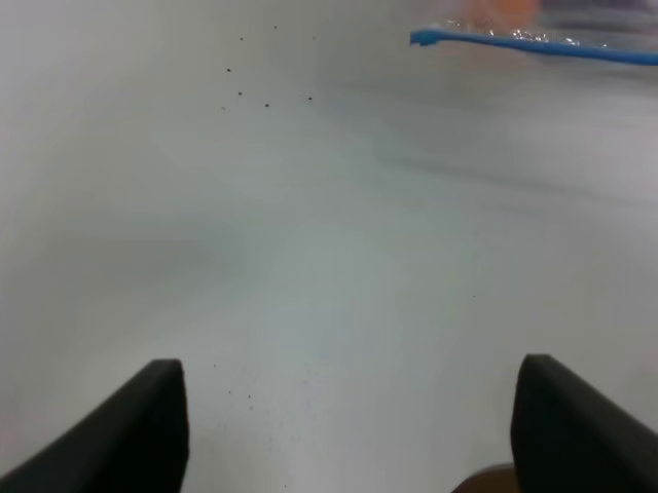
The camera is separated from the spot at pixel 442,164 by forty-seven centimetres.
The scene depth at the spot at pixel 240,269 is forty-one centimetres.
The picture puts the spot at pixel 143,461 at a depth of ten centimetres.
Judging by eye, the spot at pixel 494,267 is forty-two centimetres from the camera.
In this image, the depth of the spot at pixel 545,107 is roughly fifty centimetres.
In camera coordinates, the spot at pixel 151,200 has a depth of forty-three centimetres.
The spot at pixel 433,115 has a depth from the camera of forty-nine centimetres.
